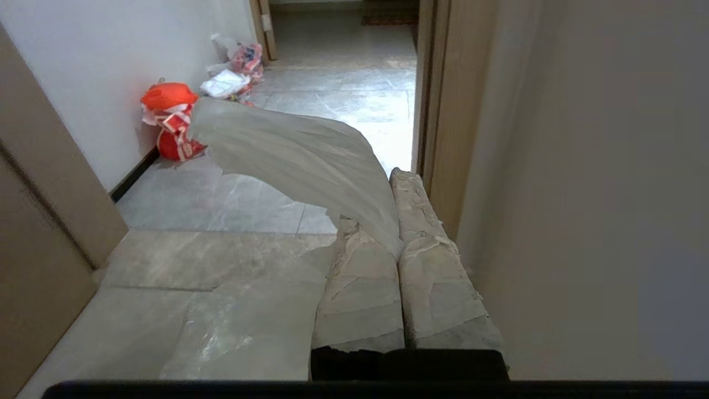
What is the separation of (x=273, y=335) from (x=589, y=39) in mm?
886

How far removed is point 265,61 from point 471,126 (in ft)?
7.515

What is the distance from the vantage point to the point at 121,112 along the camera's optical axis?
4.707ft

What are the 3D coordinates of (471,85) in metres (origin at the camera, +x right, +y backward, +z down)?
(0.195, -0.601, -0.197)

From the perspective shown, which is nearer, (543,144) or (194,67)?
(543,144)

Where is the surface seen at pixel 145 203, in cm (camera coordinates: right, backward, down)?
(-81.0, -138.8, 0.1)

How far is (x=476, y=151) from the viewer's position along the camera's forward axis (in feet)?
2.240

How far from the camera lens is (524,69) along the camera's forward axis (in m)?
0.572

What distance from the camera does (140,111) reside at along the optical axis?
5.083ft

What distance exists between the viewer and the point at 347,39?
9.847 ft

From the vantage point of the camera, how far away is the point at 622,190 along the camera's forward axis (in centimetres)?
34.7

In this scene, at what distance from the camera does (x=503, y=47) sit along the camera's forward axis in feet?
1.859

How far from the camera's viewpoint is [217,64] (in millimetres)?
2231

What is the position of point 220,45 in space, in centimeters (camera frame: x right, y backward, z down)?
(-82.8, -220.2, -97.1)

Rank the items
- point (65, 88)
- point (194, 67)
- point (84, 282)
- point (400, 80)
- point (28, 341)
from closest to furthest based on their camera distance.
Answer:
point (28, 341)
point (84, 282)
point (65, 88)
point (194, 67)
point (400, 80)

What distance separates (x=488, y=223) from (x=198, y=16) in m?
1.995

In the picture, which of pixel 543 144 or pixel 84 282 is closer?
pixel 543 144

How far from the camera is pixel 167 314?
0.995 meters

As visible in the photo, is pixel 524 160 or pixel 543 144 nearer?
pixel 543 144

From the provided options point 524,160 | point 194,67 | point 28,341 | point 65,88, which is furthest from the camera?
point 194,67

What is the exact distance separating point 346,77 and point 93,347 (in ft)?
6.328

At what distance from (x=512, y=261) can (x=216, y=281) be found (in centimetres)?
83.6

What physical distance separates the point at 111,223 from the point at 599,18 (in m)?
1.357
